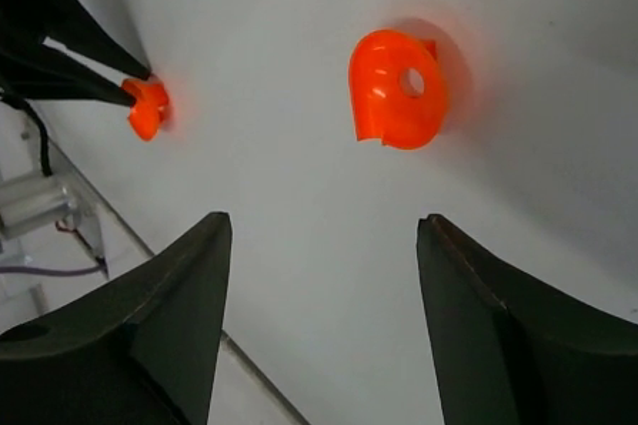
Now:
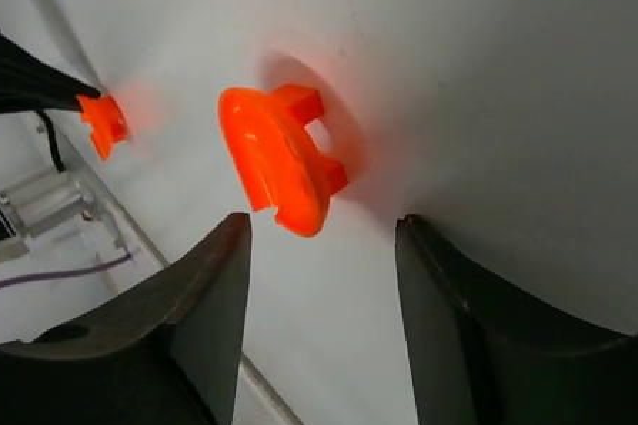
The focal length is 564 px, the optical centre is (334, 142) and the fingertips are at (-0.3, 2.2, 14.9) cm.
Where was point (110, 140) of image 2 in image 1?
[155, 124]
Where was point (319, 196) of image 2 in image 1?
[430, 125]
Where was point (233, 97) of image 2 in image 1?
[377, 39]
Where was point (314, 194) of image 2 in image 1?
[426, 124]
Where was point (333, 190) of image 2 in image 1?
[437, 128]
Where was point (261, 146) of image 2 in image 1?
[387, 80]
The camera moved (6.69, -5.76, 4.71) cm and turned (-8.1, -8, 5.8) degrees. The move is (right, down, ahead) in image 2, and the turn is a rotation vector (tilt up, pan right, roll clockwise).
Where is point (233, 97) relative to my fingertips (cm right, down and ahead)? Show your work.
Same point in image 1: (377, 39)
Lens distortion: small
Without the rotation = (377, 39) rotated by (8.1, 8, -5.8) degrees = (445, -57)
Disparity in x = 445 - 233 = 212 px
Pixels from centre = 445 - 334 = 111 px
Depth = (focal length · move right - pixels from centre · move ahead) / disparity = (564 · 6.69 - 111 · 4.71) / 212 = (3773.16 - 522.81) / 212 = 3250.35 / 212 = 15.3 cm
Right of the camera = (x - centre x) · depth / focal length = (233 - 334) · 15.3 / 564 = -2.7 cm
Down from the camera = (y - centre y) · depth / focal length = (97 - 142) · 15.3 / 564 = -1.2 cm
Offset = (right, down, depth) - fingertips = (-2.7, -1.2, 15.3) - (-0.3, 2.2, 14.9) = (-2.4, -3.4, 0.4) cm
Would the fingertips close on that exact spot? no
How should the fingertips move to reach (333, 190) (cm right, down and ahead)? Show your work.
Same point in image 1: (437, 128)
Lens distortion: small
Without the rotation = (437, 128) rotated by (8.1, 8, -5.8) degrees = (517, 30)
Disparity in x = 517 - 333 = 184 px
Pixels from centre = 517 - 334 = 183 px
Depth = (focal length · move right - pixels from centre · move ahead) / disparity = (564 · 6.69 - 183 · 4.71) / 184 = (3773.16 - 861.93) / 184 = 2911.23 / 184 = 15.8 cm
Right of the camera = (x - centre x) · depth / focal length = (333 - 334) · 15.8 / 564 = 0.0 cm
Down from the camera = (y - centre y) · depth / focal length = (190 - 142) · 15.8 / 564 = 1.3 cm
Offset = (right, down, depth) - fingertips = (0.0, 1.3, 15.8) - (-0.3, 2.2, 14.9) = (0.3, -0.9, 0.9) cm
Would the fingertips close on that exact spot? maybe
